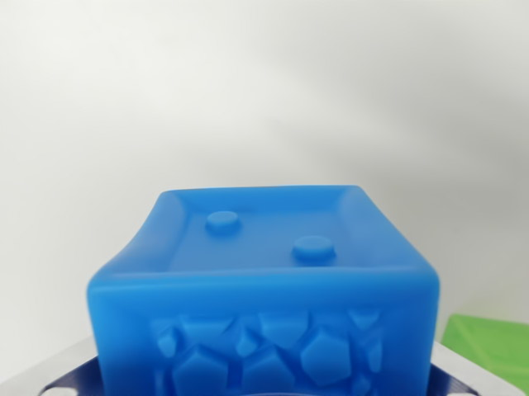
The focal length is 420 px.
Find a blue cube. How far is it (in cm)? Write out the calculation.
Location: (256, 289)
Opposite edges: (88, 290), (438, 290)
Apparent size = 438 − 88 = 350 px
Real size ≈ 5.8 cm
Depth = focal length × real size ÷ apparent size = 420 × 5.8 ÷ 350 = 7.0 cm
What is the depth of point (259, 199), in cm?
10.5
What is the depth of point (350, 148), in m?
0.247
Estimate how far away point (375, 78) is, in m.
0.236
